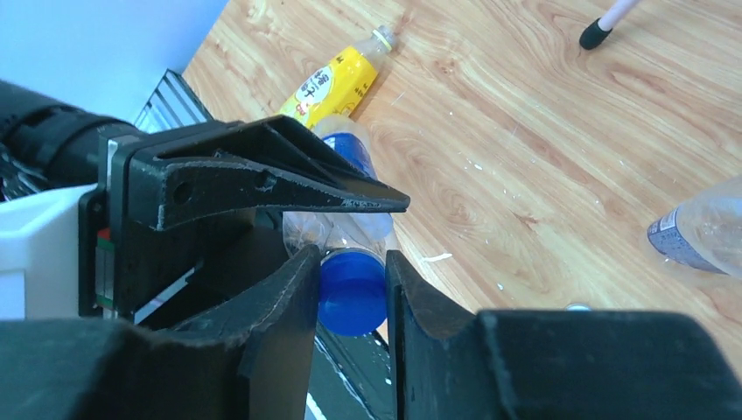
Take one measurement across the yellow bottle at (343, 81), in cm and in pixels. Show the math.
Physical span ≈ 5.6 cm
Edges: (327, 64), (360, 99)
Span in pixels = √((360 − 327)² + (99 − 64)²) = 48 px
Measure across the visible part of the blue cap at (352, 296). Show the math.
Physical span ≈ 3.3 cm
Edges: (352, 251), (352, 335)
Span in pixels = 335 − 251 = 84 px
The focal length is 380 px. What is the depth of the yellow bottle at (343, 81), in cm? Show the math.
Distance = focal length × physical span ÷ span in pixels = 380 × 5.6 ÷ 48 = 44.3 cm
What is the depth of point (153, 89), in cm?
69.3
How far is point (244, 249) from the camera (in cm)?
19.3
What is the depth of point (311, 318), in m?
0.128
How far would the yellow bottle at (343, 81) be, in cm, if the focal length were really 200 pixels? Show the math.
Distance = focal length × physical span ÷ span in pixels = 200 × 5.6 ÷ 48 = 23.3 cm
